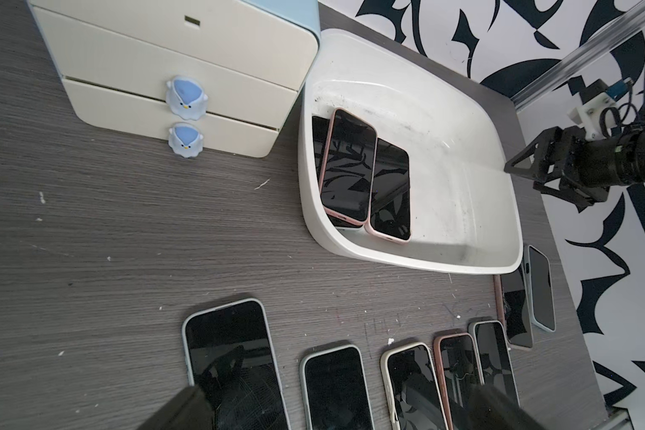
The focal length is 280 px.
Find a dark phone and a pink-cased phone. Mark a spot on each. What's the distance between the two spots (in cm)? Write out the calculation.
Dark phone: at (346, 174), depth ≈ 36.7 cm
Pink-cased phone: at (358, 223), depth ≈ 35.7 cm
Gap across the image ≈ 6.2 cm
Depth gap = 36.7 - 35.7 = 1.0 cm
Straight-line distance = √(gap across the image² + depth gap²) = √(6.2² + 1.0²) = 6.3 cm
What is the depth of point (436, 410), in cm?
35.2
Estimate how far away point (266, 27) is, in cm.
19.3
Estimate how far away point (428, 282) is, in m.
0.415
